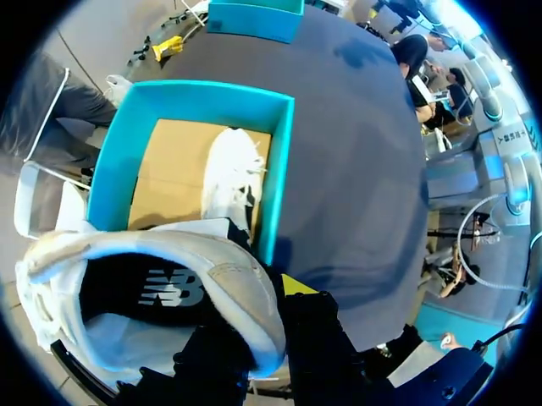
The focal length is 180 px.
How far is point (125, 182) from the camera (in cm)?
27.1
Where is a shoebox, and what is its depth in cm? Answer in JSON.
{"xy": [147, 181], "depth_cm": 31.7}
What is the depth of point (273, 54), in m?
0.408
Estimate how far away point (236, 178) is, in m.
0.278
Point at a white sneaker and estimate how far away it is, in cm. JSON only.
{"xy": [234, 168], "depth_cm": 27.9}
